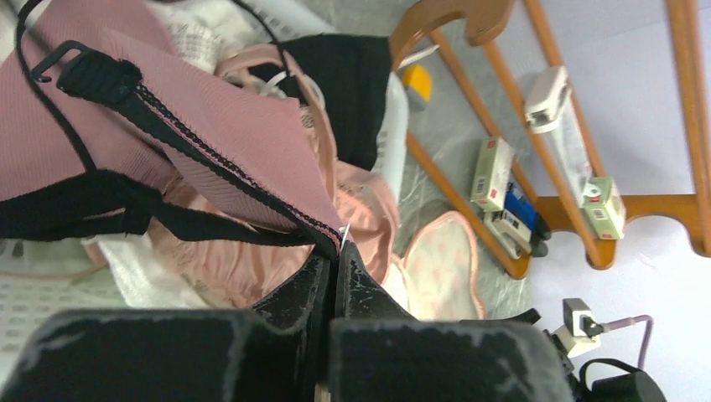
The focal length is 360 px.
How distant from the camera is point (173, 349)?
0.105ft

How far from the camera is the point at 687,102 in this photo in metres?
0.359

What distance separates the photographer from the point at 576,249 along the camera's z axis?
77.6cm

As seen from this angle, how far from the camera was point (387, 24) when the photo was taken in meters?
0.487

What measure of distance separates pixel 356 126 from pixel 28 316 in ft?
0.902

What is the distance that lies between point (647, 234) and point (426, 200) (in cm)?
48.2

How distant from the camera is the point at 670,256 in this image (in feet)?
2.172

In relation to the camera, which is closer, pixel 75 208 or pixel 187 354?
pixel 187 354

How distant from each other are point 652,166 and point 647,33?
10.01 inches

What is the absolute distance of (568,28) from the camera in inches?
27.73

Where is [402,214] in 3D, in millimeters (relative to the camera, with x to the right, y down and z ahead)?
(66, 16, 504)

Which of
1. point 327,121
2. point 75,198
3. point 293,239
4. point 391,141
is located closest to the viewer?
point 293,239

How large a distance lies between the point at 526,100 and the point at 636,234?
497 mm

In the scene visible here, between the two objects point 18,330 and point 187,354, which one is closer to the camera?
point 187,354

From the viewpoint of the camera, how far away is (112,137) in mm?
182

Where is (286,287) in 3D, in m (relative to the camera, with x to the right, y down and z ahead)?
(-0.018, 0.022, 0.093)

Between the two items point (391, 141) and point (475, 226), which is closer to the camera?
point (391, 141)

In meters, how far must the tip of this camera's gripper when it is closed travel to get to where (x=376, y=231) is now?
0.158

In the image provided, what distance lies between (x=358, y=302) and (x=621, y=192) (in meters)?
0.829

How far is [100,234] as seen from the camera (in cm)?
18.1

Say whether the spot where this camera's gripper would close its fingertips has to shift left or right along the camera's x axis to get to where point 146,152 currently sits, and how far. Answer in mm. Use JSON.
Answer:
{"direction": "left", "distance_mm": 101}

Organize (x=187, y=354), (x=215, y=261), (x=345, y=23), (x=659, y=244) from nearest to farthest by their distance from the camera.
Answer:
(x=187, y=354)
(x=215, y=261)
(x=345, y=23)
(x=659, y=244)

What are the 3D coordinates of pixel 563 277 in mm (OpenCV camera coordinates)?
(464, 165, 796)

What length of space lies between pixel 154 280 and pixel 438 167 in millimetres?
445

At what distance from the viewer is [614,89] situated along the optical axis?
722 millimetres

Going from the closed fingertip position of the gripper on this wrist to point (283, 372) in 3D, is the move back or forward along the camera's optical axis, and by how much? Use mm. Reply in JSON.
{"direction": "back", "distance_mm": 100}

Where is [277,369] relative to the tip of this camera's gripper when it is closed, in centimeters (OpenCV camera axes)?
(-0.4, 0.5, -10.1)
